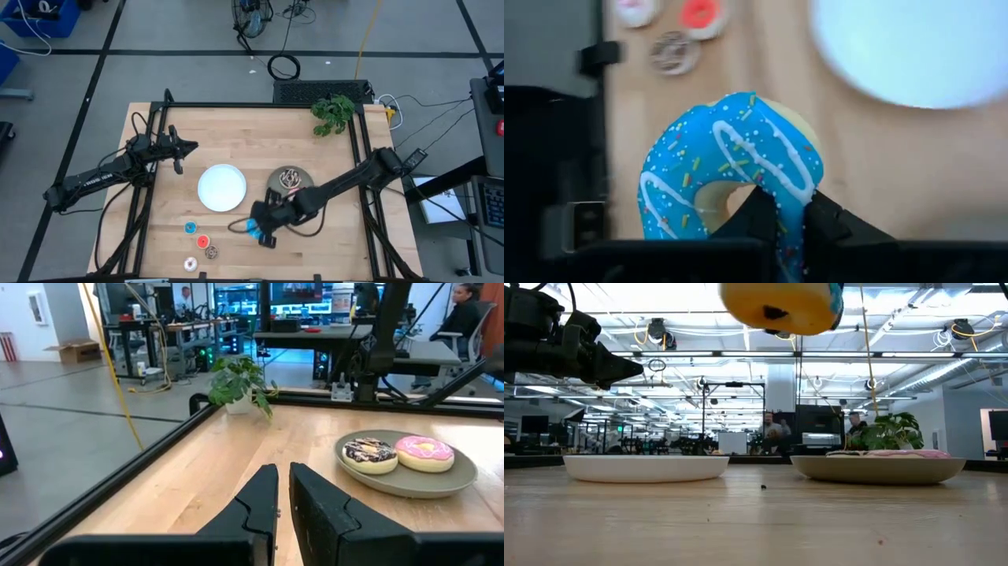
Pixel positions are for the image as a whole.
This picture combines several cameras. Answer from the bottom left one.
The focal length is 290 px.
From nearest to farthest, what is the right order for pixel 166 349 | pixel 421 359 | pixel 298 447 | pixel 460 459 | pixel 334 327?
1. pixel 460 459
2. pixel 298 447
3. pixel 421 359
4. pixel 334 327
5. pixel 166 349

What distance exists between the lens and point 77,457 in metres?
2.041

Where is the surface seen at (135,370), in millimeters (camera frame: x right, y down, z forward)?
(-1576, -737, 3867)

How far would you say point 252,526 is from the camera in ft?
0.199

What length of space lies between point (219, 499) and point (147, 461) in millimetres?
158

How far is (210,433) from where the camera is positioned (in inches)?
22.97

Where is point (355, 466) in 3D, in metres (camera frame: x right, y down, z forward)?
(0.147, 0.060, 0.406)

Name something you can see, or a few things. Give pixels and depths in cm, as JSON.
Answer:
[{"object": "grey plate", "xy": [411, 481], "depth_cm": 39.2}, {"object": "pink donut", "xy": [425, 453], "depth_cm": 41.0}, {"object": "brown drizzled donut", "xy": [369, 453], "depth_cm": 41.8}]

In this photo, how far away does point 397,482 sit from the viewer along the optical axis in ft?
1.286

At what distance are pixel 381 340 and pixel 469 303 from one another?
308.8cm

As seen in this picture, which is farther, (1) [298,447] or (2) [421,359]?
(2) [421,359]

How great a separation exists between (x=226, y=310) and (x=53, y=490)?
3598mm

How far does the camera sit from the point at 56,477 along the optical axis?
1.805m

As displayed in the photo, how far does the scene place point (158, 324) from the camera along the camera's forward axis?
3.584 metres

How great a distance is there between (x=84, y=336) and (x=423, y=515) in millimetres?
5974

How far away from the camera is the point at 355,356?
68.7 cm

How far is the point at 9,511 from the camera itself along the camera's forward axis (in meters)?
1.513

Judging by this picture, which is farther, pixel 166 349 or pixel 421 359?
pixel 166 349
